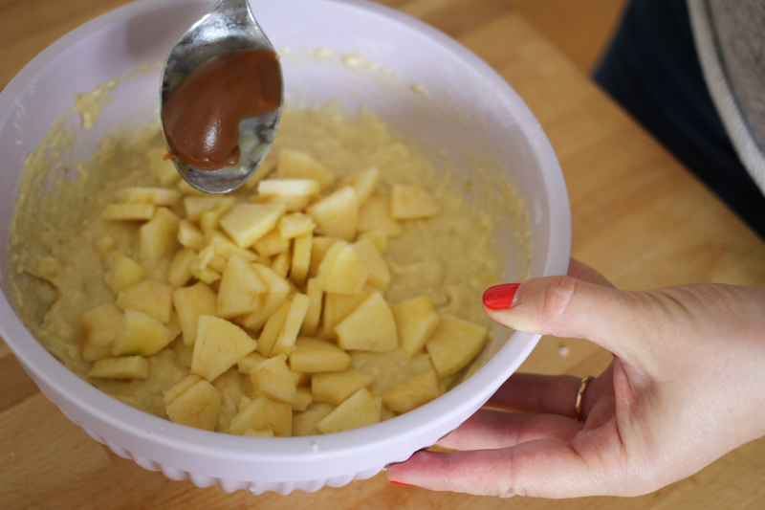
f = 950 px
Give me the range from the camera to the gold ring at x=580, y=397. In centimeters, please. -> ~35.2 cm
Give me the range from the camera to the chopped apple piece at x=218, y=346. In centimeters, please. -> ~33.3 cm
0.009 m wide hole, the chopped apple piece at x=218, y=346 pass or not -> No
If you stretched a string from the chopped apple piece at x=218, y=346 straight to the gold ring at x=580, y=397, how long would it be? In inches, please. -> ~5.3 in
